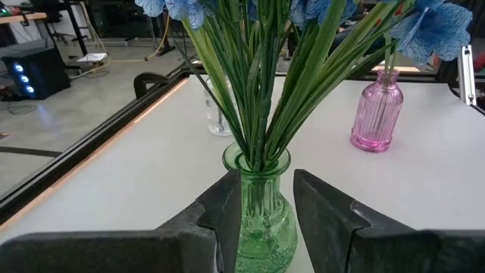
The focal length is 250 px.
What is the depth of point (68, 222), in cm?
30.3
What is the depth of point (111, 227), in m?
0.295
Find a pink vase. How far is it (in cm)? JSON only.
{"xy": [381, 98], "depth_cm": 38.0}
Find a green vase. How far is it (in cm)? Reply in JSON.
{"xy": [268, 238], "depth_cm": 19.4}
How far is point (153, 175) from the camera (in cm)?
37.5
